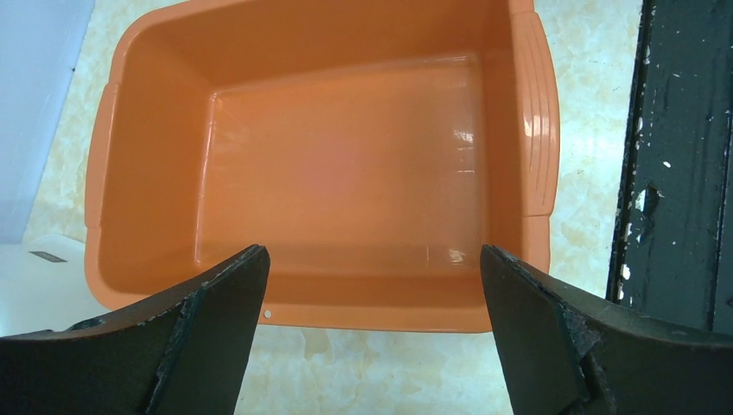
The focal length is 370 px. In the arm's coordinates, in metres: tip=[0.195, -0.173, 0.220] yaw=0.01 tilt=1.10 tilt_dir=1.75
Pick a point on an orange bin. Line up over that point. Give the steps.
Orange bin: at (327, 130)
Spot straight below the gripper: (445, 272)
Offset right in the picture: about -0.119 m
Offset up in the picture: about 0.150 m
Picture right, in the arm's axes = (cos(yaw), sin(yaw)) = (cos(0.01), sin(0.01)) = (1.000, 0.010)
Picture up, in the arm's axes = (-sin(yaw), cos(yaw)) = (-0.010, 1.000)
Move = offset right * picture right + offset up * picture up = -0.119 * (1.000, 0.010) + 0.150 * (-0.010, 1.000) = (-0.120, 0.149) m
Target = tip + move = (0.195, -0.173) + (-0.120, 0.149) = (0.075, -0.024) m
Length of the move = sqrt((-0.120)^2 + 0.149^2) = 0.191 m
Already lined up (within 0.02 m)? 0.191 >= 0.02, so no
